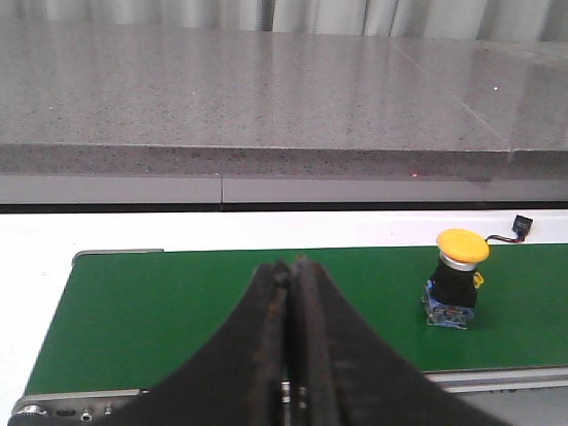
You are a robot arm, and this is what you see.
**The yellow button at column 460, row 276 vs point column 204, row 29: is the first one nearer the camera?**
Yes.

